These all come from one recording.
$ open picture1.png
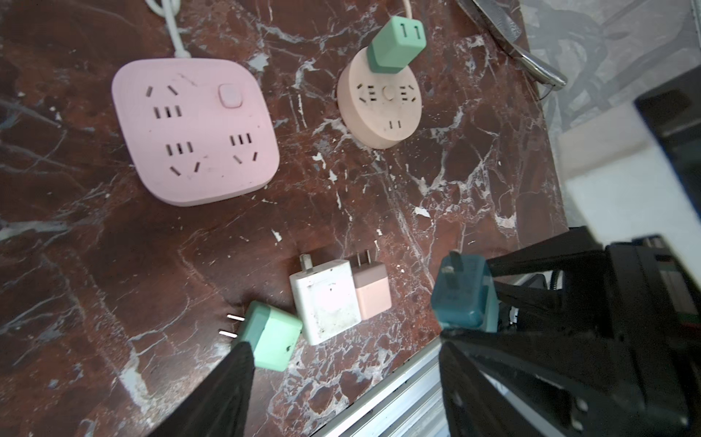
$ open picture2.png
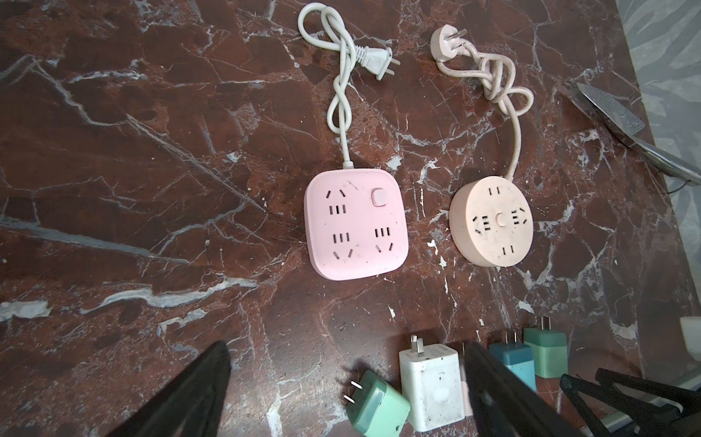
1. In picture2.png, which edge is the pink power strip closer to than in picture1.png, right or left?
Right
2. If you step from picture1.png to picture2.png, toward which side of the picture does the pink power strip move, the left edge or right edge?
Right edge
